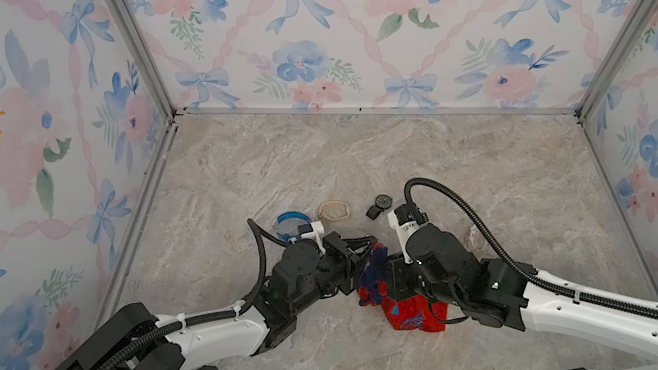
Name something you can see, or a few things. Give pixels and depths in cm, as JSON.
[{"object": "blue strap watch", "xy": [288, 226], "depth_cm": 100.7}]
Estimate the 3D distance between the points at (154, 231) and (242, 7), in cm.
56.2
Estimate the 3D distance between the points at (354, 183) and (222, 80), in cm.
46.8
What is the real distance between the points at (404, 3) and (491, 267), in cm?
67.5
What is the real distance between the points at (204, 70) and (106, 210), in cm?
43.0
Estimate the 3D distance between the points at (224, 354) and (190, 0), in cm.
79.4
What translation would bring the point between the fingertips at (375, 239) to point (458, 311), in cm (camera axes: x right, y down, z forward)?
17.3, 15.8, 6.5
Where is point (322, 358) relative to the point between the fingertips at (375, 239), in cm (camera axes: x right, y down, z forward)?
-10.0, 22.7, 1.1
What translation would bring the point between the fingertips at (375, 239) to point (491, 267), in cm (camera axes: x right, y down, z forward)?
14.6, -0.5, -22.7
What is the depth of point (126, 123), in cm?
107.7
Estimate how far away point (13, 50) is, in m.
0.688
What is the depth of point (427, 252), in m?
0.579
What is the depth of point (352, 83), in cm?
121.1
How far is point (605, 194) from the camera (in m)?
1.068
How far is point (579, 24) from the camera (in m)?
1.063
